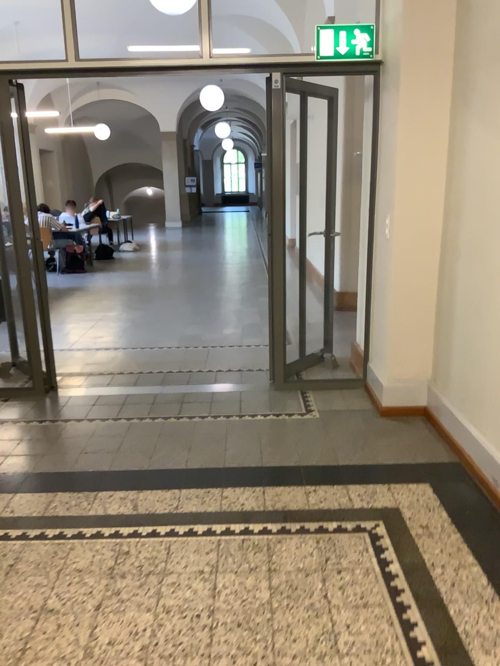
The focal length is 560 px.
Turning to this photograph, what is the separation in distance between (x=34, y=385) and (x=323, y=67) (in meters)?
2.98

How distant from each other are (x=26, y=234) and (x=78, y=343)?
1.31 metres

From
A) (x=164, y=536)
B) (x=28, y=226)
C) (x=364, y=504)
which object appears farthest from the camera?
(x=28, y=226)

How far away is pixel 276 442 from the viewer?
3176 millimetres

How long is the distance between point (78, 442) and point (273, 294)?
1.60 meters

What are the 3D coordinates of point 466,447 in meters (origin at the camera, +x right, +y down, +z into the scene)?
(1.12, 0.63, 2.87)

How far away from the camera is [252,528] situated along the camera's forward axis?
2.40 metres

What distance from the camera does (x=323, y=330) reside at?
13.4 ft

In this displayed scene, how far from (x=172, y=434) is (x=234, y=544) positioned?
111 cm

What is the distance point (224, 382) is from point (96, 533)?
6.11 ft

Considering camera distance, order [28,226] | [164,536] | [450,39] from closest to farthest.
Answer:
[164,536] < [450,39] < [28,226]

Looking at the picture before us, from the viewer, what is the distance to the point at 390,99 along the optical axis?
10.5 feet

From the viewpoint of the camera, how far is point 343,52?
3.45 metres

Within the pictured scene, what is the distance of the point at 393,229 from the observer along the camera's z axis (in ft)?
10.9

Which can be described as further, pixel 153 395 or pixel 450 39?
pixel 153 395

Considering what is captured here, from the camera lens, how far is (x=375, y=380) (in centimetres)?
374

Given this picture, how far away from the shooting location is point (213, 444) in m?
3.16

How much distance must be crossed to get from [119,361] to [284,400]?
153 centimetres

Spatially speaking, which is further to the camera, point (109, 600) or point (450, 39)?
point (450, 39)

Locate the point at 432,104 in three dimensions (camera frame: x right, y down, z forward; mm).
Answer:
(1017, -1230, 3090)

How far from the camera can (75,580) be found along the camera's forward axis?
2096 millimetres

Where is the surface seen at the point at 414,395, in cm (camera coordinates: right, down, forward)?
(104, 44, 352)

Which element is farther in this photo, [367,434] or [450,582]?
[367,434]
